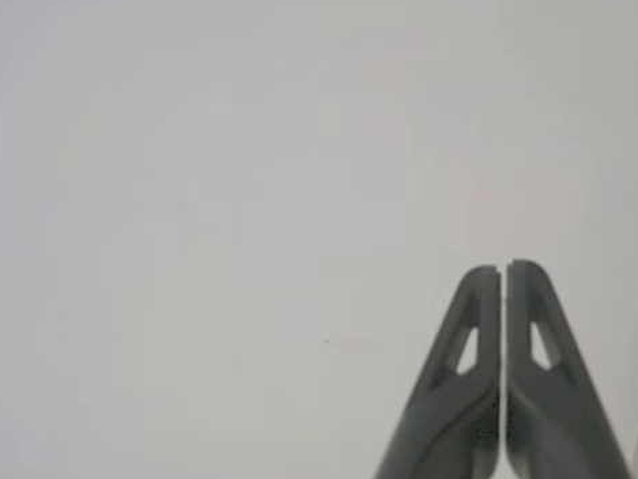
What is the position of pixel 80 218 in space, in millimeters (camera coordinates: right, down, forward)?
(-188, -20, 612)

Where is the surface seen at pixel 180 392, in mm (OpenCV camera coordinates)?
(-124, 142, 703)

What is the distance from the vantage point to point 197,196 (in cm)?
59.4

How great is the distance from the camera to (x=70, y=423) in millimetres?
735

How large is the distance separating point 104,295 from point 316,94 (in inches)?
10.43

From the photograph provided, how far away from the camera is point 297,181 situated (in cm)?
58.1

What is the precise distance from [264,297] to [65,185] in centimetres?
18.4

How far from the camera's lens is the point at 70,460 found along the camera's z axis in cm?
76.0

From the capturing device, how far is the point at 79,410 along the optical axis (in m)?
0.72

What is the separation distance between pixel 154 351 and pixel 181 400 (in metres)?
0.06

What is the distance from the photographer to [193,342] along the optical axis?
0.67 meters

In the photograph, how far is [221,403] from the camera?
708 mm

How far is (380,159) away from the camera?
0.56 m

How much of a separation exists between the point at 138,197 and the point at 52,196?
66 mm

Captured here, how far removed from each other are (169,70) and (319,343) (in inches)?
11.12

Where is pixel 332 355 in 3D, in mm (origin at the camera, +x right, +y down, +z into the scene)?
(15, 110, 671)

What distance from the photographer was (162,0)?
0.51 m

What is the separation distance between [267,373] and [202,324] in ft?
0.26
